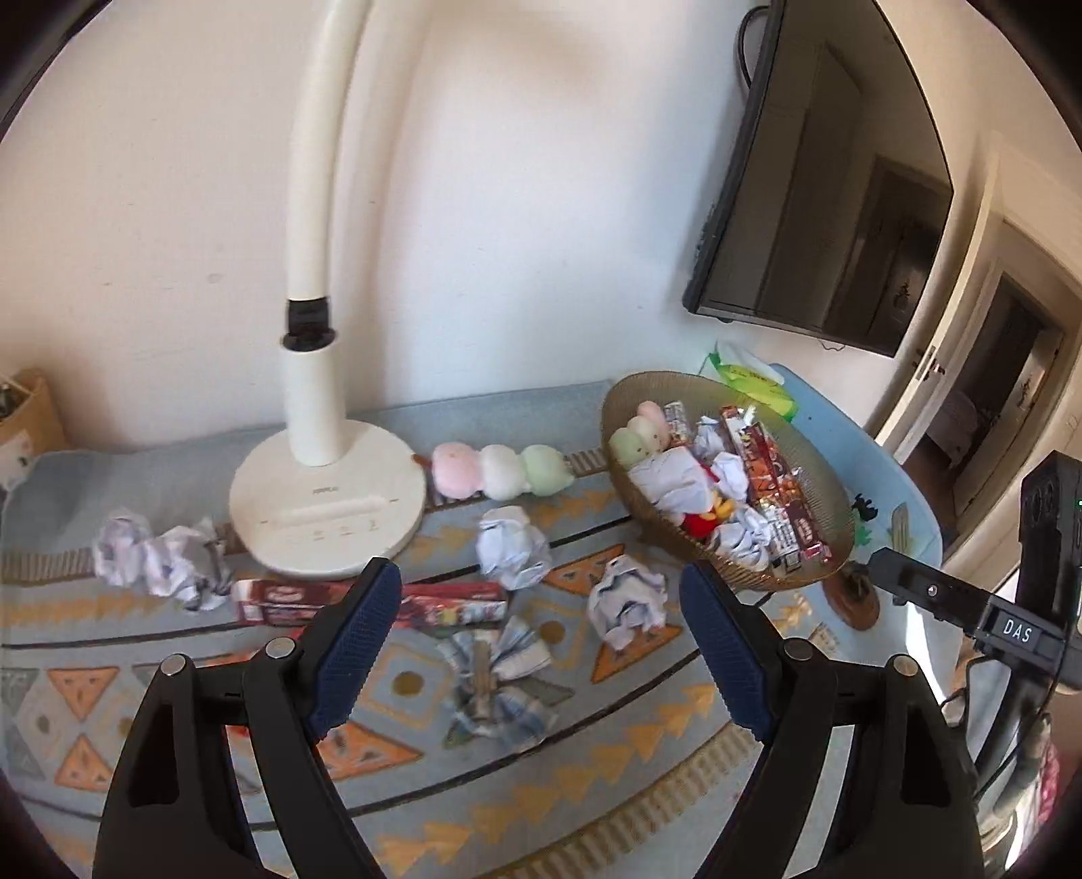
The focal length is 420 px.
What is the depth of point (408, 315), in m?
0.339
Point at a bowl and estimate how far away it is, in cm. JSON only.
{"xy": [821, 474], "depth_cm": 36.5}
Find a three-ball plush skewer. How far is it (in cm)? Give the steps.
Position in the image: (500, 468)
Edges: (431, 470), (573, 474)
Span in the image = √((573 − 431)² + (474 − 470)²) = 142 px
True span ≈ 11.5 cm
Depth = focal length × true span / span in the image = 420 × 11.5 / 142 = 34.0 cm
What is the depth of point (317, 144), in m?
0.159
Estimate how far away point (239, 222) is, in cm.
21.1
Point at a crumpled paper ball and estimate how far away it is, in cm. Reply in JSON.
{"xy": [512, 548], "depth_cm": 26.5}
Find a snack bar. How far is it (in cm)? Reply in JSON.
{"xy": [434, 605], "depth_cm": 23.3}
